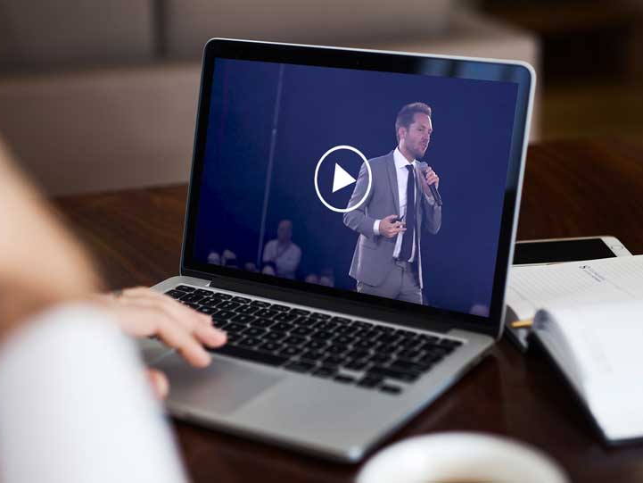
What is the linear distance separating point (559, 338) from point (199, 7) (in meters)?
1.86

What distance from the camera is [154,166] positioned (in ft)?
7.17

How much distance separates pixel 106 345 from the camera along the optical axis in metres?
0.36

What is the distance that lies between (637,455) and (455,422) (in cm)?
12

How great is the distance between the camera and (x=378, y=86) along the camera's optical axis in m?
0.84

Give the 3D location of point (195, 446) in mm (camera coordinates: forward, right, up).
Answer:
(622, -84, -137)

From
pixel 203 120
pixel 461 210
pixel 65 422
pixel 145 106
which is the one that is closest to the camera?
pixel 65 422

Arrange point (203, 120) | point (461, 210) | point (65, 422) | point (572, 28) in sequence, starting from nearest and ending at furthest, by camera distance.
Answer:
point (65, 422), point (461, 210), point (203, 120), point (572, 28)

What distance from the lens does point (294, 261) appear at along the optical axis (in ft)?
2.82

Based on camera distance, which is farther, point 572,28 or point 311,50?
point 572,28

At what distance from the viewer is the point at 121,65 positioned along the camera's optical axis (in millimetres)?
2216

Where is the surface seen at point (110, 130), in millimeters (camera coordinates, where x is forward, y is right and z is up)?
(2137, -485, 254)

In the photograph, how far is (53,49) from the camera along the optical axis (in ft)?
7.41

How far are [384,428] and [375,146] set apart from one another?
29 centimetres

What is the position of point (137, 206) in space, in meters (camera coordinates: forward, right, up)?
(1.20, -0.24, 0.04)

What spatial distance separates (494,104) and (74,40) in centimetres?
171

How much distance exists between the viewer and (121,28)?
91.2 inches

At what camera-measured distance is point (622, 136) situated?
12.4 ft

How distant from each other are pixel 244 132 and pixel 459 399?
1.17 ft

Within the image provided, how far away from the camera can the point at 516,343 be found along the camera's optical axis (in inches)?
29.9

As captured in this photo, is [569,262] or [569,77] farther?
[569,77]

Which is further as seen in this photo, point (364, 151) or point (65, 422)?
point (364, 151)

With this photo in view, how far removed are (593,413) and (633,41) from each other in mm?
4447
